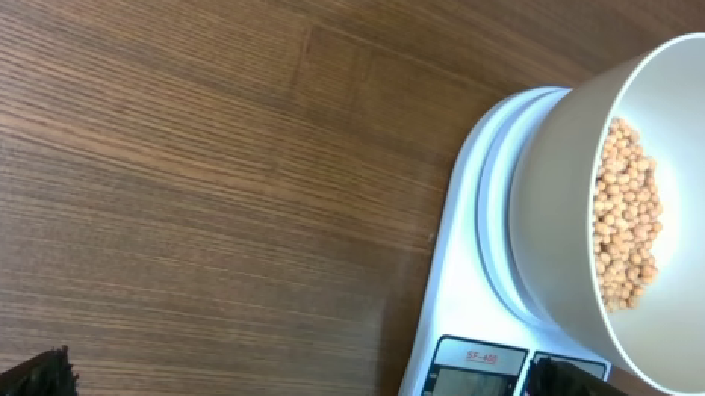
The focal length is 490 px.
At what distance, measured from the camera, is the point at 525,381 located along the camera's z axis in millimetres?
295

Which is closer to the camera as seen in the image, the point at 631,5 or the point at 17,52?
the point at 17,52

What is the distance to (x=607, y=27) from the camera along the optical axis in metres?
0.357

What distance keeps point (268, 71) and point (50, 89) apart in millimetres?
98

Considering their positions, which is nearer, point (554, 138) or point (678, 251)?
point (554, 138)

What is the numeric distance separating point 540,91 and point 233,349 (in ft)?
0.728

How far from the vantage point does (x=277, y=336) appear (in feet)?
0.800

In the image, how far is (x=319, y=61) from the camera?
10.10 inches

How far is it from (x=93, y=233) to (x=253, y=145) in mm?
84

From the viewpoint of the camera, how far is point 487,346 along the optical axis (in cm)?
27.8

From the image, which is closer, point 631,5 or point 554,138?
point 554,138

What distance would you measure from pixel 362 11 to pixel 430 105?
0.065 meters

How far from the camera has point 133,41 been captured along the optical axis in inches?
8.46

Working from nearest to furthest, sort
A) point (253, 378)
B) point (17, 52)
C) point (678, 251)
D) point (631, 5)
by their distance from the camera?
point (17, 52) < point (253, 378) < point (678, 251) < point (631, 5)

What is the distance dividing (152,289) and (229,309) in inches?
1.48

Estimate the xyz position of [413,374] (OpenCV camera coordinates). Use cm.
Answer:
(3.2, 9.4, 26.3)

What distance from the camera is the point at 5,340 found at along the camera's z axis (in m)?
0.190

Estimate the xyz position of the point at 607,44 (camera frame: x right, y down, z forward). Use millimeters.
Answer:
(176, -107, 356)

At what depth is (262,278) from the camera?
0.241 metres

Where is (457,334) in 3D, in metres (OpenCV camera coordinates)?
(0.056, 0.074, 0.268)

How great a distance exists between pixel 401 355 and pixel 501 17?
214mm

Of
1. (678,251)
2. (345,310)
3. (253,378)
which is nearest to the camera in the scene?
(253,378)

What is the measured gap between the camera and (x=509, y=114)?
280mm
